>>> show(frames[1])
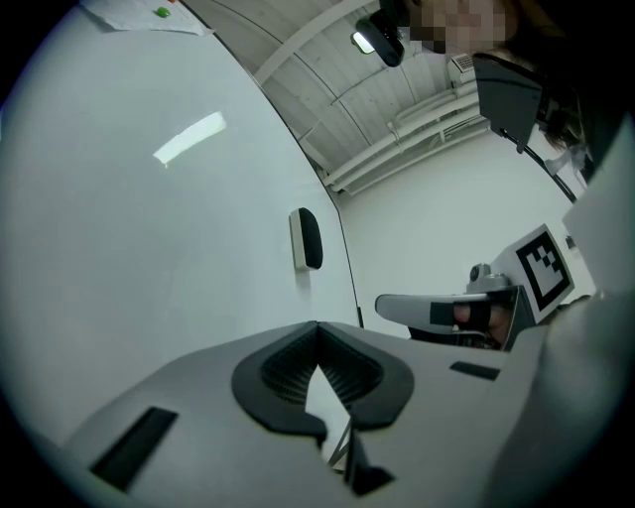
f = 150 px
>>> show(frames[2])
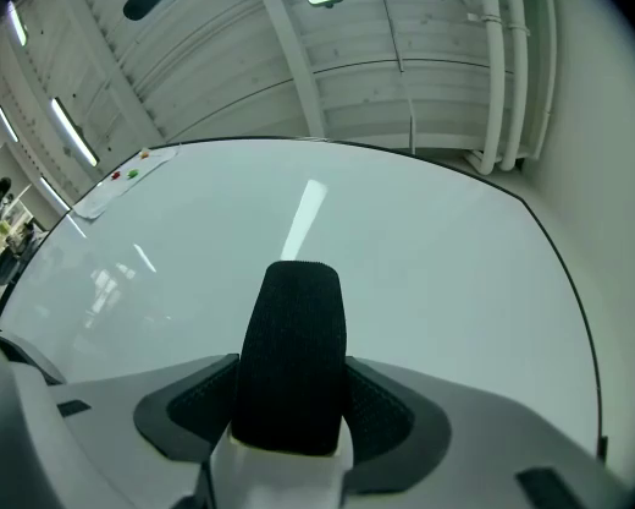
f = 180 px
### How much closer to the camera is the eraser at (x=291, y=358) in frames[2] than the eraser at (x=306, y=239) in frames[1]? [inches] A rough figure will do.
6

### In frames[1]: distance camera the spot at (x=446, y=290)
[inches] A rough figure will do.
42

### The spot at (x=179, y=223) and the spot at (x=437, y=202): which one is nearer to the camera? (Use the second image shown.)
spot at (x=179, y=223)

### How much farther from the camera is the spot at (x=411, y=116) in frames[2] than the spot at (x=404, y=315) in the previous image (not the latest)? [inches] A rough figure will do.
39

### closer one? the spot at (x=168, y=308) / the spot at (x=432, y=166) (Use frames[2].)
spot at (x=168, y=308)

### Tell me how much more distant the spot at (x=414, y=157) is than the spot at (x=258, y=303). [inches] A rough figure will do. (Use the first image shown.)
53

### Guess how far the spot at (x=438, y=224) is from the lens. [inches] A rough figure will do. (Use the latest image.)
9

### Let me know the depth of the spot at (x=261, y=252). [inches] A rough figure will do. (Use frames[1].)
7

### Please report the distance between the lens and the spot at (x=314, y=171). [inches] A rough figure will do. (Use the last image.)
12

